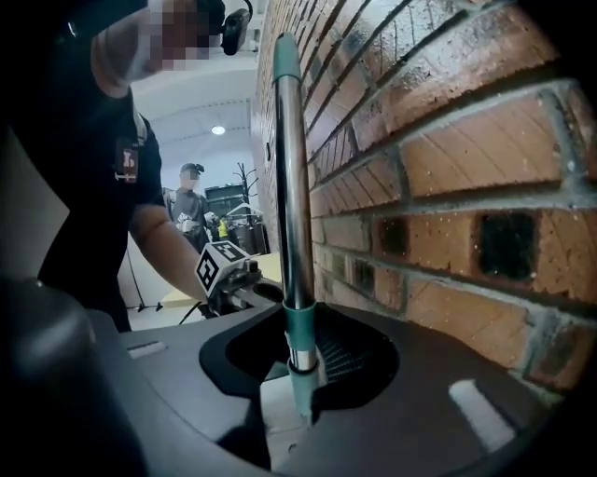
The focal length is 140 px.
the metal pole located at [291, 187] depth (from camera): 8.6 centimeters
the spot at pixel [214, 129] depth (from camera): 361.3 centimeters
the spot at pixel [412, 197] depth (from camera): 9.9 centimeters
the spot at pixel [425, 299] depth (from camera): 9.6 centimeters
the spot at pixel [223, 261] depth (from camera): 20.0 centimeters
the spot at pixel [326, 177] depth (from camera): 22.8 centimeters
